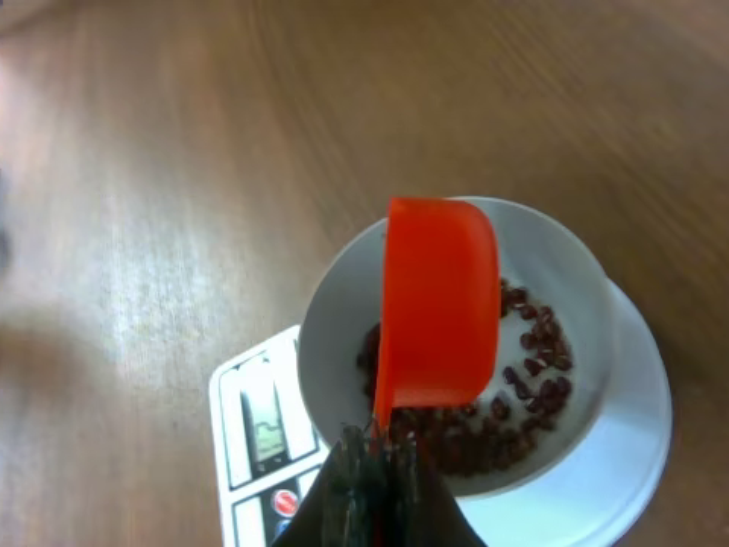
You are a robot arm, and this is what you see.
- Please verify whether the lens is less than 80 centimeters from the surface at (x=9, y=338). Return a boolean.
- true
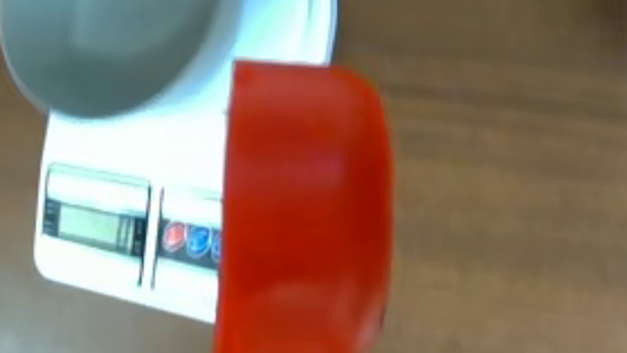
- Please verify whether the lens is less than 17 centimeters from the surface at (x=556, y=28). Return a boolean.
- false
